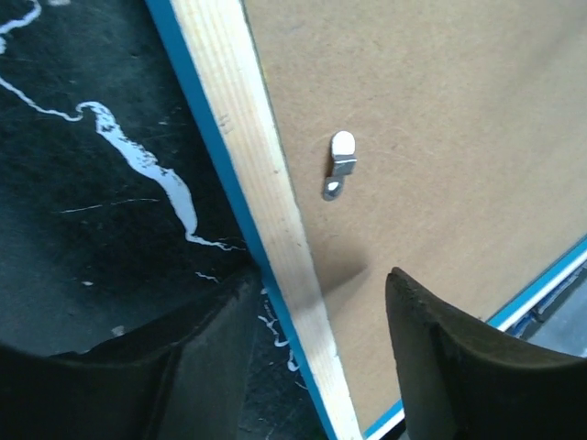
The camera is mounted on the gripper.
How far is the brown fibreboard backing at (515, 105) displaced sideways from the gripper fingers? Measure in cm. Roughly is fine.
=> Around 9 centimetres to the right.
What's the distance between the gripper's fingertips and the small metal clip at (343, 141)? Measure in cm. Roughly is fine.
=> roughly 5 centimetres
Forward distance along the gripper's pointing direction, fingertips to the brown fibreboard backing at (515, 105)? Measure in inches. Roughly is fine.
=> 3 inches or so.
